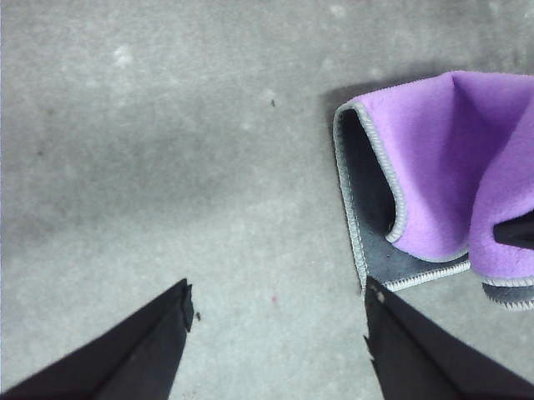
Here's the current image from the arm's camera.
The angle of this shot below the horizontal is 72 degrees.
